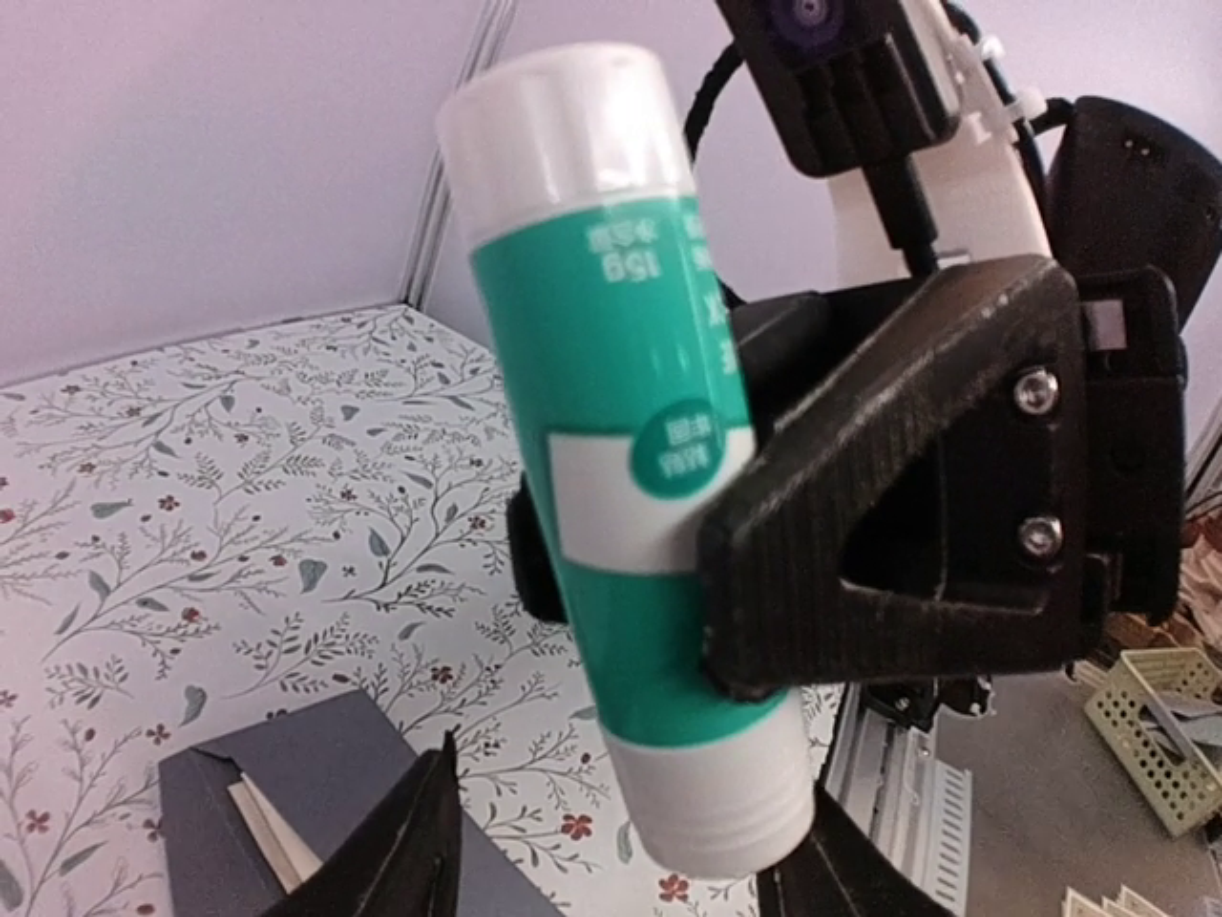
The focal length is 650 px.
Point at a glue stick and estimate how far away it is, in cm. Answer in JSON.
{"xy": [562, 142], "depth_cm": 4.9}
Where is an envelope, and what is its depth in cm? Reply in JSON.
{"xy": [325, 763], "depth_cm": 28.2}
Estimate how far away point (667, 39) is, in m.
0.674
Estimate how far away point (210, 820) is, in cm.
22.9
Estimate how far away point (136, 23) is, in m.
0.378
